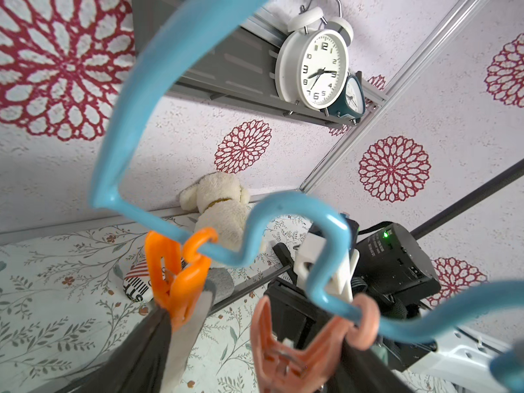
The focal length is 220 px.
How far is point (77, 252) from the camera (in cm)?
38.8
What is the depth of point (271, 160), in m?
0.72
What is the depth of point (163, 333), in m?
0.07
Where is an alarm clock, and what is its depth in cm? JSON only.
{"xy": [311, 63], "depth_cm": 33.8}
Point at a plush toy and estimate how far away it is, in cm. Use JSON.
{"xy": [217, 195], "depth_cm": 54.2}
